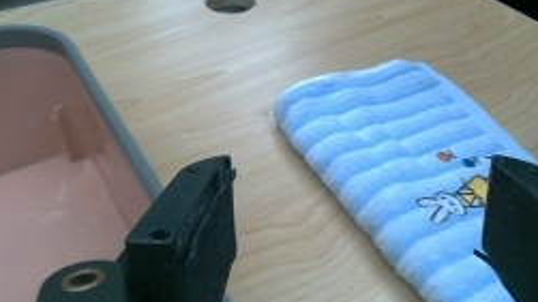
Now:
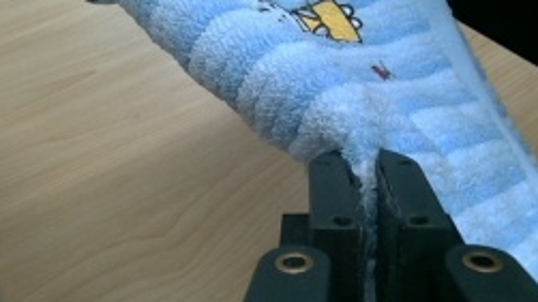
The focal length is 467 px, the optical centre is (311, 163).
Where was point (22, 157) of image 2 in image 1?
[164, 144]
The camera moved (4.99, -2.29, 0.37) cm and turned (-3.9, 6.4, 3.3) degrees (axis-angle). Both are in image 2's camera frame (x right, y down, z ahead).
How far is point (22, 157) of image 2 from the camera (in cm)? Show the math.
Same point in image 1: (164, 144)
Lens distortion: small
Corrected for the turn = (164, 144) rotated by (3.9, -6.4, -3.3) degrees = (102, 121)
Disparity in x = 102 - 22 = 80 px
Pixels from centre = 102 - 311 = -209 px
Depth = (focal length * move right - pixels from centre * move ahead) / disparity = (467 * 4.99 - (-209) * 0.37) / 80 = (2330.33 - (-77.33)) / 80 = 2407.66 / 80 = 30.1 cm
